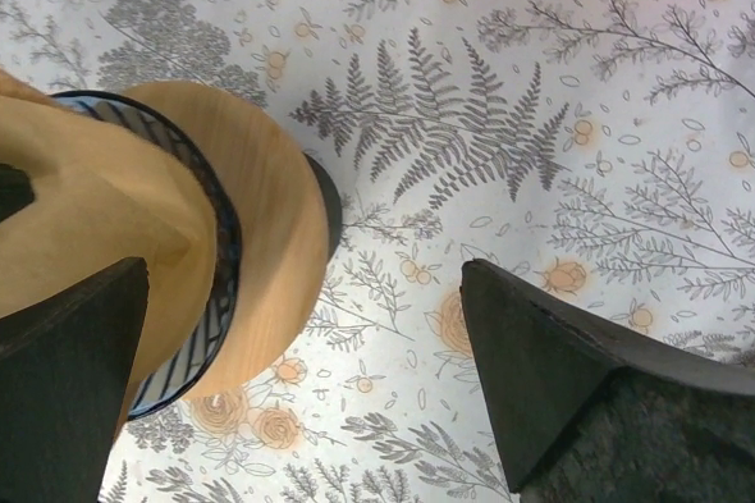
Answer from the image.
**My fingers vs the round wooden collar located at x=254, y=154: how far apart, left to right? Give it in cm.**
1.8 cm to the left

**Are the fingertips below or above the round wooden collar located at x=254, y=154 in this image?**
below

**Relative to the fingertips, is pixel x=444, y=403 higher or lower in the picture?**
lower

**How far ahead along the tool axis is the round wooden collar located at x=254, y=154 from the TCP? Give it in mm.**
~58 mm

